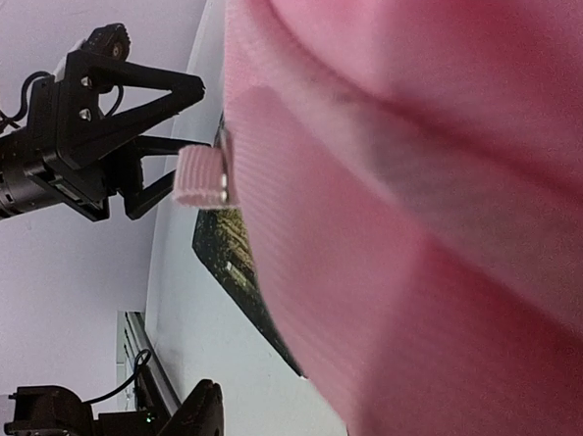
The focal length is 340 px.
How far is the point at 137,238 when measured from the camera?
0.417m

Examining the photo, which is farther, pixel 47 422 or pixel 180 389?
pixel 180 389

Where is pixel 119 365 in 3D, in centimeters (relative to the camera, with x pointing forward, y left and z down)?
(43.4, 26.1, 22.4)

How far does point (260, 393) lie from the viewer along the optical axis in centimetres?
18.1

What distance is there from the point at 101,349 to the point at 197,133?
13.66 inches

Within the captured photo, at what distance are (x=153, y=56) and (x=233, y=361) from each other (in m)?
0.379

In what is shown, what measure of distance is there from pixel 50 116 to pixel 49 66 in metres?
0.276

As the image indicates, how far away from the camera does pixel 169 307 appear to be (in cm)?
33.9

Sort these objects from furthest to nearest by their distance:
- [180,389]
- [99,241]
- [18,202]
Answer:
[99,241], [180,389], [18,202]

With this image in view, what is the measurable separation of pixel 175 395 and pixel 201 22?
453 millimetres

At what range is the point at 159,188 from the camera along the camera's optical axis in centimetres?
23.8

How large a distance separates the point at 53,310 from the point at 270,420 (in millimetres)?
368

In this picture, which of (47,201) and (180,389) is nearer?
(47,201)

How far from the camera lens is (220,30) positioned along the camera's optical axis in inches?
12.35

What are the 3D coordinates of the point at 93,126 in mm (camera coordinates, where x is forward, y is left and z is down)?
(146, 99, -46)

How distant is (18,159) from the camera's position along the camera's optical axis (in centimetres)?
16.1

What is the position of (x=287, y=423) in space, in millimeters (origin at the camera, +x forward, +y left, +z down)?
(157, 2, 109)

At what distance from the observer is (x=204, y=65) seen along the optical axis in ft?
1.112

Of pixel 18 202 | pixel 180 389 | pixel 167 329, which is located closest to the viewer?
pixel 18 202

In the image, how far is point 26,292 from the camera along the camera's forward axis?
1.125ft

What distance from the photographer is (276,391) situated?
0.169 metres

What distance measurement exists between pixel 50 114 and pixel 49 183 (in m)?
0.038
